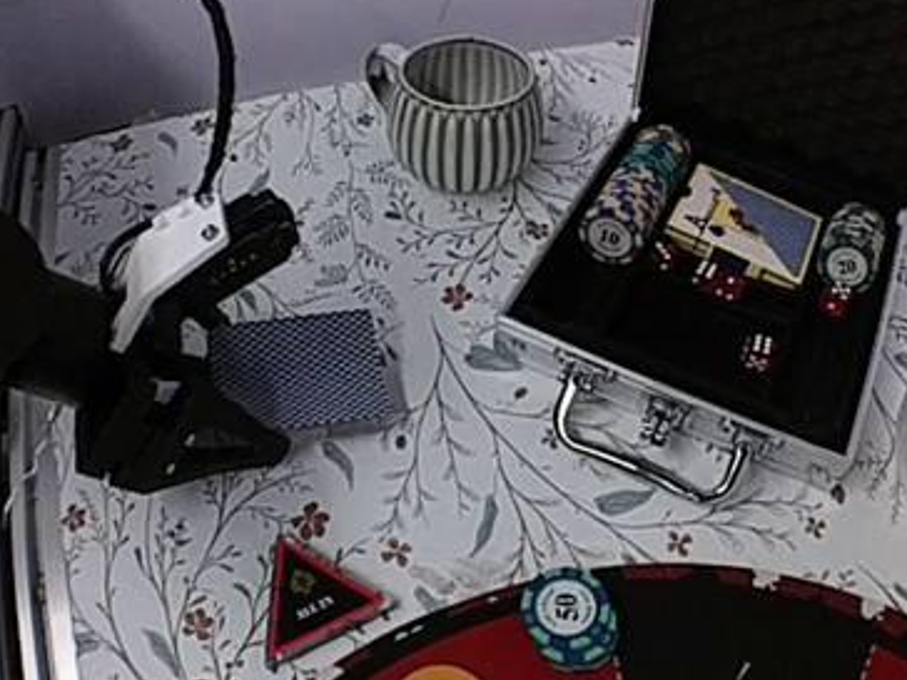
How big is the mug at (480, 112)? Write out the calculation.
Actual span ≈ 9.5 cm
Edges: (389, 123), (540, 106)
Apparent span = √((540 - 389)² + (123 - 106)²) = 152 px
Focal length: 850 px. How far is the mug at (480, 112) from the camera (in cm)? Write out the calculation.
Distance = focal length · actual span / apparent span = 850 · 9.5 / 152 = 53.1 cm
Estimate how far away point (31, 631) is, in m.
0.342
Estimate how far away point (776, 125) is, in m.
0.545
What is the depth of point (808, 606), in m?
0.392
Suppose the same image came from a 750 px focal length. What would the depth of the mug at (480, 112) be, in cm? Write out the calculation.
Distance = focal length · actual span / apparent span = 750 · 9.5 / 152 = 46.9 cm
